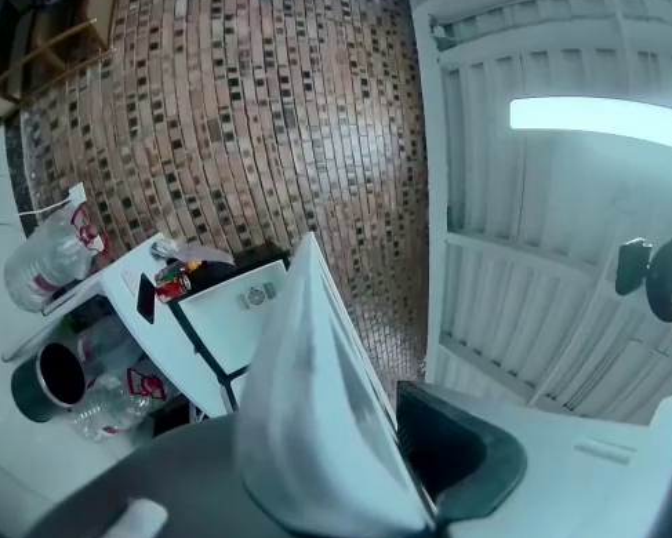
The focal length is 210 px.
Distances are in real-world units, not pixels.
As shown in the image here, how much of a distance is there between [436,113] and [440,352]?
2.892 m

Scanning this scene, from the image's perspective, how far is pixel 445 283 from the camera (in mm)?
2272

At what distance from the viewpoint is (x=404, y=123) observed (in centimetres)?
122.5

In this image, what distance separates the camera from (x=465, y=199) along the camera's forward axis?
1664 mm

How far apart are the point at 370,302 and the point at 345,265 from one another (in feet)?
1.351

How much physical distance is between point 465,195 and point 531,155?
68.9cm

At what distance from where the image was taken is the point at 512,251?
4.147 feet

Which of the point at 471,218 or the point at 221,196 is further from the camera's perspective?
the point at 471,218

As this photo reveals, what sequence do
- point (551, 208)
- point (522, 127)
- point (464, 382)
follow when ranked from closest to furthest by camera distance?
point (522, 127), point (551, 208), point (464, 382)

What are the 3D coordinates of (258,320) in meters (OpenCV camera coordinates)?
(-0.403, 0.260, 1.050)

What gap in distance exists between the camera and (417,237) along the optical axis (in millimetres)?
1617

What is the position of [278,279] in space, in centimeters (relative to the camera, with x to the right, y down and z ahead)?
(-28.9, 4.9, 104.4)

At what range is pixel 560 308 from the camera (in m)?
1.100

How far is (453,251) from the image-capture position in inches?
78.88

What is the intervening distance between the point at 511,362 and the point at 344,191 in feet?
8.081

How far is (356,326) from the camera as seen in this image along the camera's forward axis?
1602 mm

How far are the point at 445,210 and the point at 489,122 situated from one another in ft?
2.750

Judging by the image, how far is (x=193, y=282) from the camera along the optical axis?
0.732 meters

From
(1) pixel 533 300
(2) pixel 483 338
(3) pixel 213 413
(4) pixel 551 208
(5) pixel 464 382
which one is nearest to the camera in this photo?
(3) pixel 213 413

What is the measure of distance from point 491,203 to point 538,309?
1.057 meters

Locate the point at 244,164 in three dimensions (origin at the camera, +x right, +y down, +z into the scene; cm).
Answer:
(-44.4, -49.6, 94.1)

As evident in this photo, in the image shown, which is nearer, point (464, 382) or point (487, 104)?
point (487, 104)
